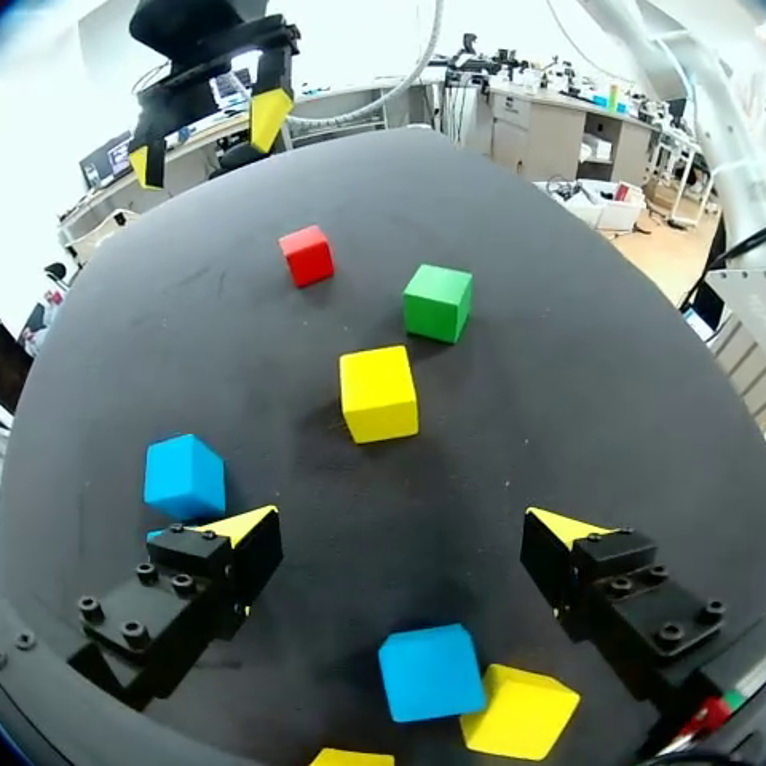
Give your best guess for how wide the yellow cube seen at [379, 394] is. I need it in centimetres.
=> approx. 2.9 centimetres
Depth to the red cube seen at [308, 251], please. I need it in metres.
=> approx. 0.208 metres
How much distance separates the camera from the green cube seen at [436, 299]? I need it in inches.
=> approx. 6.5 inches
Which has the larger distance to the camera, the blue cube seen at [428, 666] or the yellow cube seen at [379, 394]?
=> the yellow cube
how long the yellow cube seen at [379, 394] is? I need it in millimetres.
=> approx. 41 millimetres
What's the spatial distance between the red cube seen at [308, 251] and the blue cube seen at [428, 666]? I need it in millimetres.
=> approx. 233 millimetres
